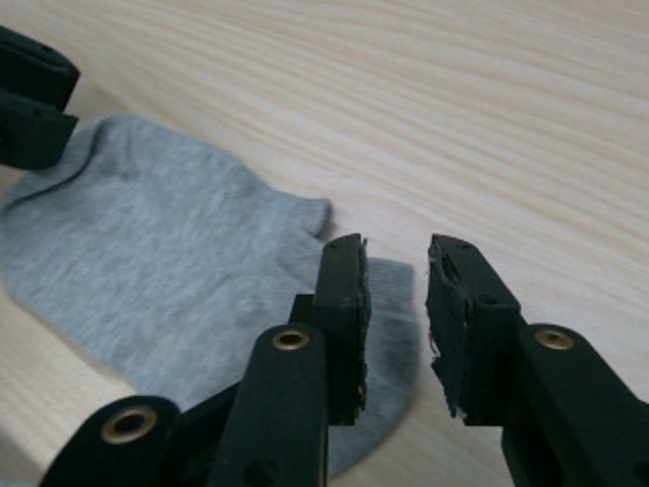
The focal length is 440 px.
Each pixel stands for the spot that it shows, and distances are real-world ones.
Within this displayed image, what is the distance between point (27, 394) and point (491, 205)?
16.0 cm

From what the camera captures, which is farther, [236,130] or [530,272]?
[236,130]

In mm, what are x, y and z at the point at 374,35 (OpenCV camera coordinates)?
(24, -99, 207)

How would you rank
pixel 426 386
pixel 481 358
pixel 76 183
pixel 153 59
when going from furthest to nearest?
pixel 153 59, pixel 76 183, pixel 426 386, pixel 481 358

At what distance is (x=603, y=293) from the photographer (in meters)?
0.132

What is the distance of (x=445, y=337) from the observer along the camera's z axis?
80 mm

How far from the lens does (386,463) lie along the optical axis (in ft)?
0.381

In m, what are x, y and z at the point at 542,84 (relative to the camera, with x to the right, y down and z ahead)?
(0.093, -0.068, 0.181)

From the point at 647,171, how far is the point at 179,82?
0.196 m

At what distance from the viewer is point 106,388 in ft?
0.446

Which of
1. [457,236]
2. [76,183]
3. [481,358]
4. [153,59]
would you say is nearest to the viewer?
[481,358]

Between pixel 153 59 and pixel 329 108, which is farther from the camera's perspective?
pixel 153 59

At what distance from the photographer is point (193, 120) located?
19.0 cm

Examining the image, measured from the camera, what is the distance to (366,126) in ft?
0.585

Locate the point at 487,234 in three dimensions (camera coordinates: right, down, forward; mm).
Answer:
(56, -3, 147)

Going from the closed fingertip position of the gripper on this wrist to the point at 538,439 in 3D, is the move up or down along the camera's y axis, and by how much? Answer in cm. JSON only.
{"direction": "down", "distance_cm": 2.1}

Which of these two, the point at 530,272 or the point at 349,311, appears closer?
the point at 349,311

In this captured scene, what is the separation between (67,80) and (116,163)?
0.113 feet

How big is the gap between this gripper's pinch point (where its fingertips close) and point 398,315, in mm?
30

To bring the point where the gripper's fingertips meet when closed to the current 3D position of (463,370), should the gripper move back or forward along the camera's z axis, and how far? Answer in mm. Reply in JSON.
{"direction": "back", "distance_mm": 41}

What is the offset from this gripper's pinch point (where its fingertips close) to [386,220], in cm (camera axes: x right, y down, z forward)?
(0.4, -1.5, 4.3)

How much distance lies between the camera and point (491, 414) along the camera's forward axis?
0.232 ft

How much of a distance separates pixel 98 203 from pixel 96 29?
11.8 cm

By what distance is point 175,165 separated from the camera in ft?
0.543

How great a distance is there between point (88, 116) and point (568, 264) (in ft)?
0.659

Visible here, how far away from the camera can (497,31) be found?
0.657 ft

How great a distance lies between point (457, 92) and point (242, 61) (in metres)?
0.099
